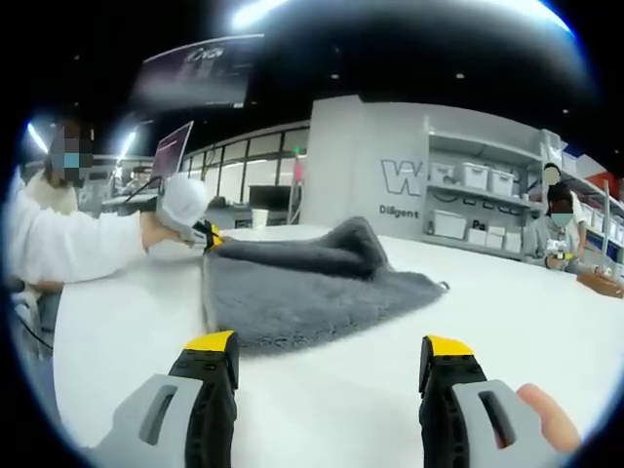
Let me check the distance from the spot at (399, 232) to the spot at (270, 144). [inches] 127 in
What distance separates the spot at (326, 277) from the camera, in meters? 0.31 m
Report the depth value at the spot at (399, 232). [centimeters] 267 cm
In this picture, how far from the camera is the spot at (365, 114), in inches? 103 in
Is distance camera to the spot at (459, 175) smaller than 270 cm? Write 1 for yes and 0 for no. 1
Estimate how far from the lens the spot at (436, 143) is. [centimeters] 198 cm
